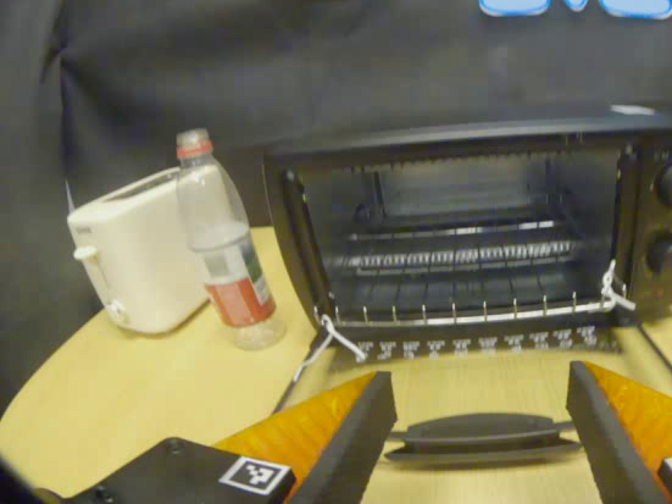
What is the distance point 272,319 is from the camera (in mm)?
415

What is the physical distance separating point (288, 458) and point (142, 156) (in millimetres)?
818

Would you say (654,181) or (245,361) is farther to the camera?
(245,361)

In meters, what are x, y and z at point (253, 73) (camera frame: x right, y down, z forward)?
(-0.167, -0.335, 0.611)

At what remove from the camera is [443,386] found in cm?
29.7

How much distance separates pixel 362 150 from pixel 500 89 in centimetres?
41.5

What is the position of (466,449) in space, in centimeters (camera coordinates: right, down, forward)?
(7.1, 15.0, 21.7)

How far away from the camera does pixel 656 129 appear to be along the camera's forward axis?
0.186 m

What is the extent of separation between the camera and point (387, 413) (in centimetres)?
14.3

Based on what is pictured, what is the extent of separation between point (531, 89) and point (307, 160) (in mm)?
451

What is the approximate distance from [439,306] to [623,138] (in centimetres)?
22.9

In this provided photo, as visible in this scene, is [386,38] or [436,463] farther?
[386,38]

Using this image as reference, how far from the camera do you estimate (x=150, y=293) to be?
43.1cm

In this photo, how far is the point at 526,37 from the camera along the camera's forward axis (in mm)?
465

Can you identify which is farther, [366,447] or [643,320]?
[643,320]

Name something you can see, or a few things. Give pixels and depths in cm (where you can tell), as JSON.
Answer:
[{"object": "white toaster", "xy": [133, 267]}, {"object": "plastic bottle", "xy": [225, 256], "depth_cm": 36.0}, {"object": "dropped glass door", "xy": [481, 428]}, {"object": "boxy black electric oven", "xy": [493, 225]}]

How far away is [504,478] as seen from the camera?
199 millimetres

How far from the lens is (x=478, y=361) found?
31.0 cm
